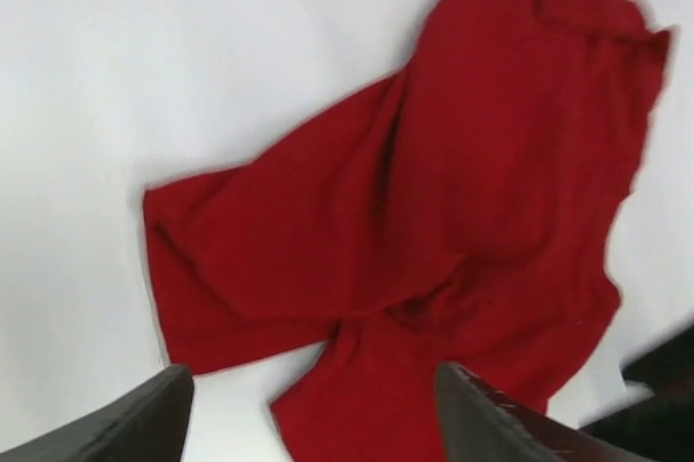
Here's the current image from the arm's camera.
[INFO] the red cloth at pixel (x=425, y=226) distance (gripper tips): 28.6 cm.
